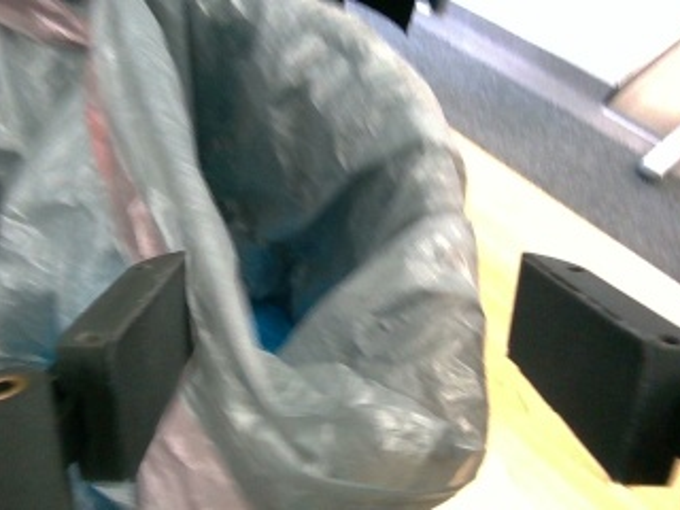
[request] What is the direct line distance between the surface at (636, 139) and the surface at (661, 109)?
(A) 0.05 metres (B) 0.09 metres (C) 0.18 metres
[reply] (C)
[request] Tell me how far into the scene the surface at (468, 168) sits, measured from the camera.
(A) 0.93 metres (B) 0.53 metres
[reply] (B)
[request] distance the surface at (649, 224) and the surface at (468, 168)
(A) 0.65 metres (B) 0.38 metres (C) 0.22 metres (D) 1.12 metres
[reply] (D)
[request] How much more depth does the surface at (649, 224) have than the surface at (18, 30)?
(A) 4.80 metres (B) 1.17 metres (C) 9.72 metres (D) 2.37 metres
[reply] (B)
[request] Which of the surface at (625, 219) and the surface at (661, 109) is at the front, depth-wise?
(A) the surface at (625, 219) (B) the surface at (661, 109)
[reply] (A)
